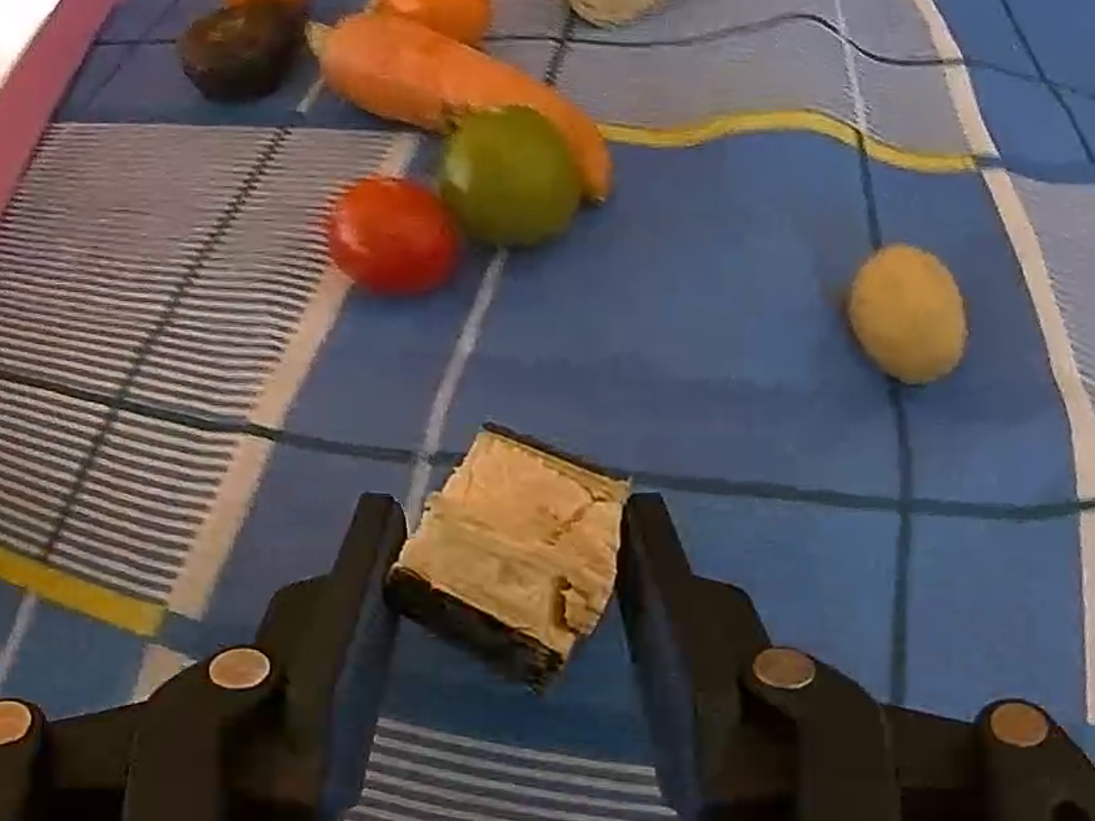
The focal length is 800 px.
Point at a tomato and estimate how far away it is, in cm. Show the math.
Position in the image: (391, 230)
Endpoints: (327, 235), (458, 235)
Apparent span = 458 − 327 = 131 px
Real span ≈ 3.0 cm
Depth = focal length × real span ÷ apparent span = 800 × 3.0 ÷ 131 = 18.3 cm
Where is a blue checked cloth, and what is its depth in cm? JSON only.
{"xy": [1086, 546], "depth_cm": 11.7}
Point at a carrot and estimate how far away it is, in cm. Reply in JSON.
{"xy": [383, 64], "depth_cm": 21.4}
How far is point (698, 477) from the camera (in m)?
0.145
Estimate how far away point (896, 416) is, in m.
0.146
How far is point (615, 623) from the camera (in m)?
0.129
